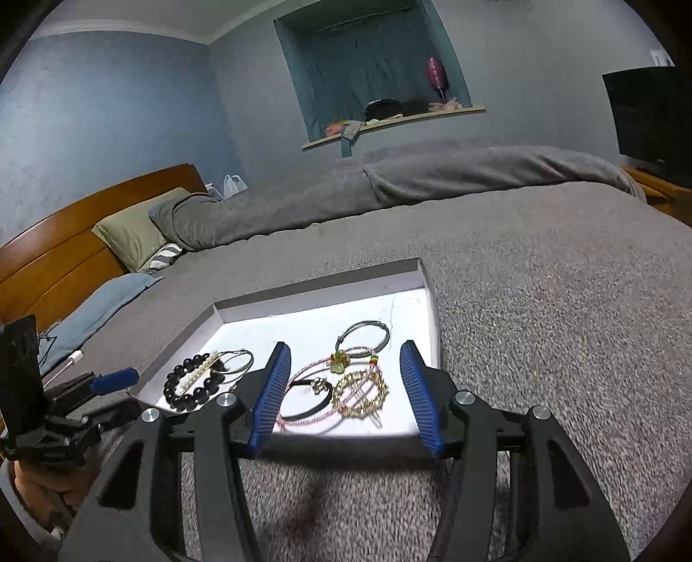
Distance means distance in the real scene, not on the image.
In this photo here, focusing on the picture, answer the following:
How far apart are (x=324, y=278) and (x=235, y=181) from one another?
221.5cm

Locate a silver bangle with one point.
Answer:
(363, 337)

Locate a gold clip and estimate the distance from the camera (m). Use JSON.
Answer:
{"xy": [360, 391], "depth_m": 0.174}

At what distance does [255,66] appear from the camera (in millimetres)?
1806

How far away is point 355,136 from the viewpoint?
202.4 cm

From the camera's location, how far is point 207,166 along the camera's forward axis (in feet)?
6.160

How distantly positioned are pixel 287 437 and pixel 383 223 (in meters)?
0.490

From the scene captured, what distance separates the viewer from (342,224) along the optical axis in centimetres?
65.3

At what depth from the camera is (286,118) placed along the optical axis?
204.6 cm

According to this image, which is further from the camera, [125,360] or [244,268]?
[244,268]

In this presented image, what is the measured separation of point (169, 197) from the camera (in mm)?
1293

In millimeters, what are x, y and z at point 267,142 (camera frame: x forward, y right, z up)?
(2195, -712, 1334)

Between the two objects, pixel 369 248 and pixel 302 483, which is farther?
pixel 369 248

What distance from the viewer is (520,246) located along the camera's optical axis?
284 millimetres

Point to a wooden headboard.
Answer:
(65, 260)

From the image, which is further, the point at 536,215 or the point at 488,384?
the point at 536,215

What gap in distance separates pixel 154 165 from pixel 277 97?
1261 millimetres

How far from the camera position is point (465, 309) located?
223mm

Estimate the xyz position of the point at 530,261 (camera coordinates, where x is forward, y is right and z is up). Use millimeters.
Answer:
(247, 213, 25)

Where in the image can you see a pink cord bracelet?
(302, 389)

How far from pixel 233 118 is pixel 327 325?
2715 mm
